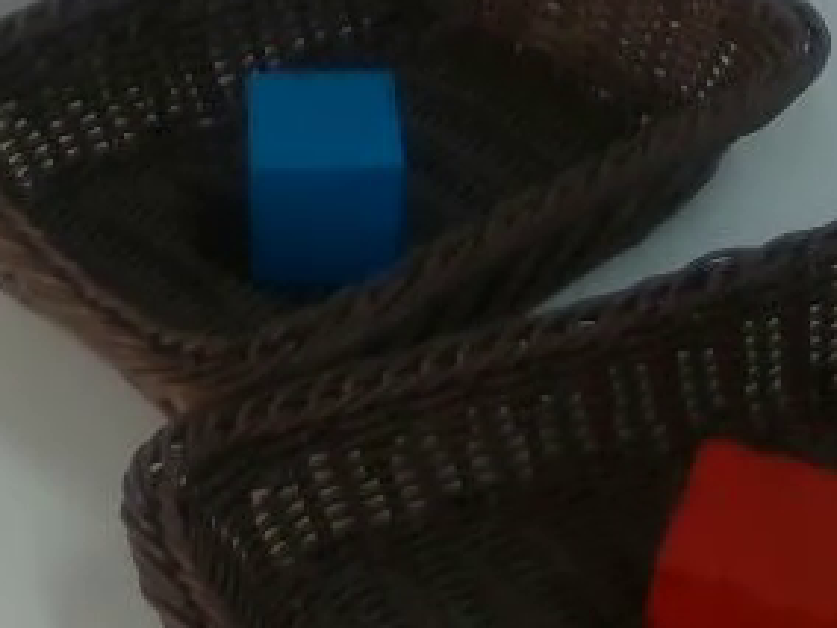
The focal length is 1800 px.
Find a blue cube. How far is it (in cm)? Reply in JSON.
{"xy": [322, 128], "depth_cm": 57.8}
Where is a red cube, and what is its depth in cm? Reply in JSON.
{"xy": [767, 535], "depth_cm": 47.5}
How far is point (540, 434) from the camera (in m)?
0.538
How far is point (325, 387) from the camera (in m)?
0.510
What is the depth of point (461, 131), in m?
0.672
